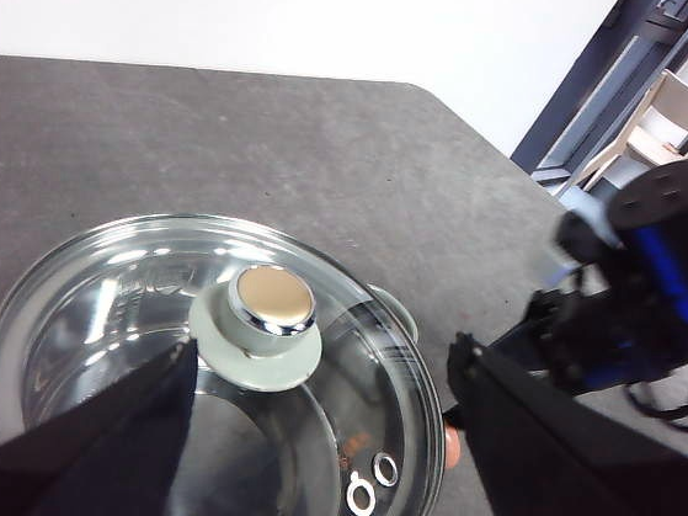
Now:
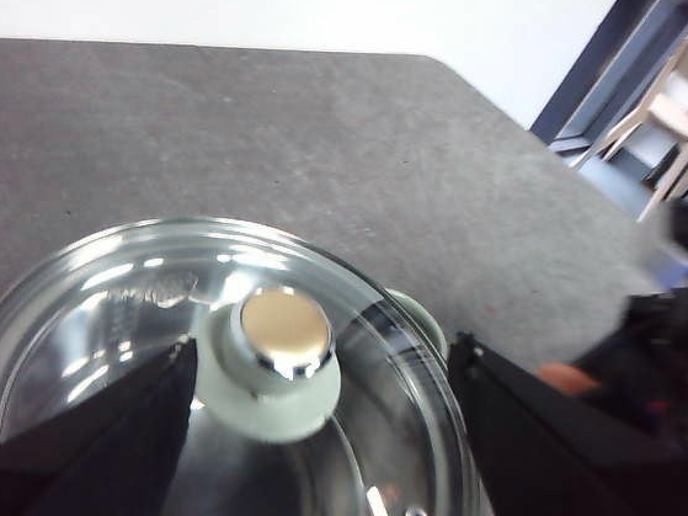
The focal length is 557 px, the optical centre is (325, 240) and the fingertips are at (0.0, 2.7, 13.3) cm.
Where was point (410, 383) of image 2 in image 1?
[382, 359]
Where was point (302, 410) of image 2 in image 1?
[288, 367]
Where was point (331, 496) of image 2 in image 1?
[309, 455]
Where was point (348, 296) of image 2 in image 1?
[332, 288]
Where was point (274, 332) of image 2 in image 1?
[265, 299]
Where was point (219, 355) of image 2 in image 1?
[218, 321]
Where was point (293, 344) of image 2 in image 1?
[281, 309]
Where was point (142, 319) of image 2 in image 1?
[144, 305]
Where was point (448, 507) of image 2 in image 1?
[415, 462]
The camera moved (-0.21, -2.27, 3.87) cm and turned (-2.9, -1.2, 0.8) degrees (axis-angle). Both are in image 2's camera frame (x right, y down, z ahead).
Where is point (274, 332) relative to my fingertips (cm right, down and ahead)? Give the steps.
Same point in image 1: (265, 299)
Lens distortion: small
Corrected for the turn = (265, 299) rotated by (2.9, 1.2, -0.8) degrees = (278, 271)
Parallax in y = 271 - 332 = -61 px
Pixels from centre = 271 - 240 = 31 px
Depth = (focal length * move down - pixels from centre * move ahead) / parallax = (557 * (-2.27) - 31 * 3.87) / (-61) = (-1264.39 - 119.97) / (-61) = -1384.36 / (-61) = 22.7 cm
Right of the camera = (x - centre x) * depth / focal length = (274 - 325) * 22.7 / 557 = -2.1 cm
Down from the camera = (y - centre y) * depth / focal length = (332 - 240) * 22.7 / 557 = 3.7 cm
From the fingertips = (right, down, depth) - fingertips = (-2.1, 3.7, 22.7) - (0.0, 2.7, 13.3) = (-2.1, 1.0, 9.4) cm
Is that point where the fingertips would close? no
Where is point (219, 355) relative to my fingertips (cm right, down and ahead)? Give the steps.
Same point in image 1: (218, 321)
Lens distortion: small
Corrected for the turn = (218, 321) rotated by (2.9, 1.2, -0.8) degrees = (232, 294)
Parallax in y = 294 - 355 = -61 px
Pixels from centre = 294 - 240 = 54 px
Depth = (focal length * move down - pixels from centre * move ahead) / parallax = (557 * (-2.27) - 54 * 3.87) / (-61) = (-1264.39 - 208.98) / (-61) = -1473.37 / (-61) = 24.2 cm
Right of the camera = (x - centre x) * depth / focal length = (219 - 325) * 24.2 / 557 = -4.6 cm
Down from the camera = (y - centre y) * depth / focal length = (355 - 240) * 24.2 / 557 = 5.0 cm
From the fingertips = (right, down, depth) - fingertips = (-4.6, 5.0, 24.2) - (0.0, 2.7, 13.3) = (-4.6, 2.3, 10.9) cm
Is that point where the fingertips would close? no
